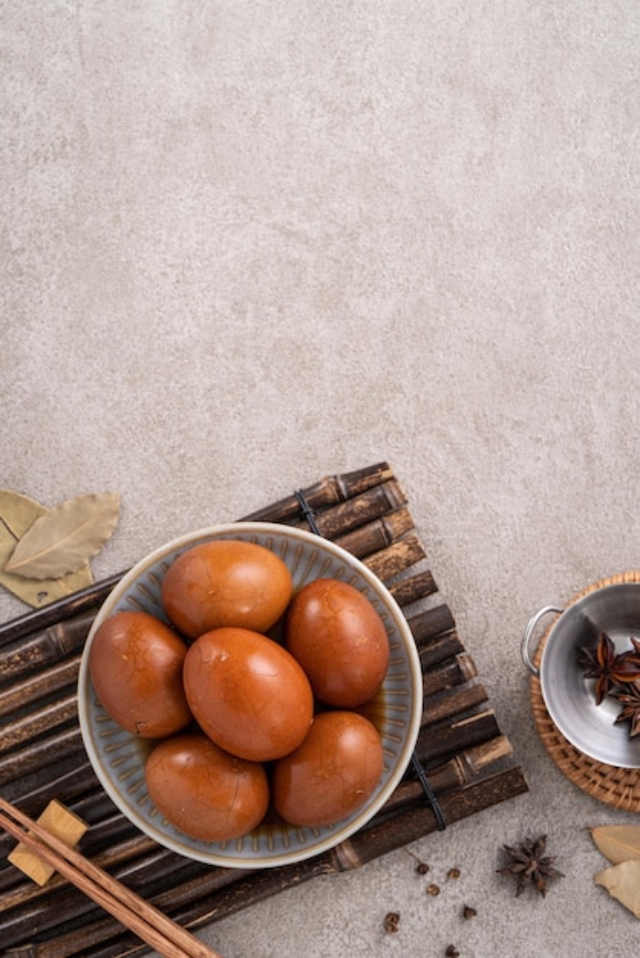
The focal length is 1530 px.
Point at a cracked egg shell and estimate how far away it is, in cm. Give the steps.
Pixel: (247, 694)
Opposite edges: (198, 638), (296, 746)
Size in pixels = √((296 - 198)² + (746 - 638)²) = 146 px
Actual size ≈ 5.4 cm
Depth = focal length · actual size / size in pixels = 1530 · 5.4 / 146 = 56.6 cm
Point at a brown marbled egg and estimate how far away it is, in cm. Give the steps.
Pixel: (225, 588)
Opposite edges: (161, 594), (291, 580)
Size in pixels = √((291 - 161)² + (594 - 580)²) = 131 px
Actual size ≈ 5.1 cm
Depth = focal length · actual size / size in pixels = 1530 · 5.1 / 131 = 59.6 cm
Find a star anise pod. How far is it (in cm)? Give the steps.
Pixel: (530, 865)
Opposite edges: (518, 845), (545, 894)
Size in pixels = √((545 - 518)² + (894 - 845)²) = 56 px
Actual size ≈ 2.6 cm
Depth = focal length · actual size / size in pixels = 1530 · 2.6 / 56 = 71.0 cm
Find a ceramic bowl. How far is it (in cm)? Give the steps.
Pixel: (133, 749)
Opposite edges: (124, 813), (382, 586)
Size in pixels = √((382 - 124)² + (813 - 586)²) = 344 px
Actual size ≈ 14.0 cm
Depth = focal length · actual size / size in pixels = 1530 · 14.0 / 344 = 62.3 cm
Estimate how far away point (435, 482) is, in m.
0.735
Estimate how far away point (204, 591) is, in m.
0.586
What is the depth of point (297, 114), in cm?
76.5
